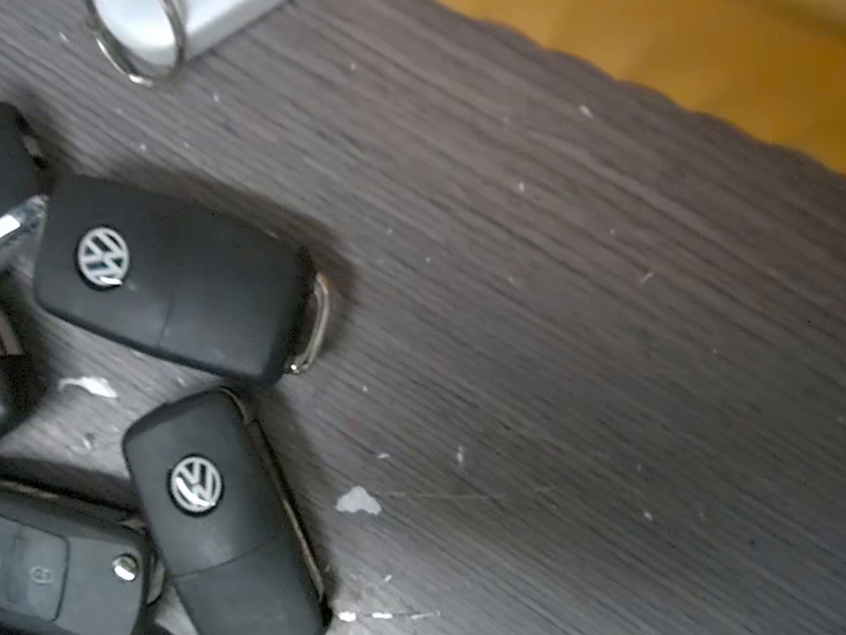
Toward the car key at (198,455), the black flip key at (157,272) must move in the image in this vertical direction: down.
In order to be centred horizontally, the car key at (198,455) would have to be shifted to the right.
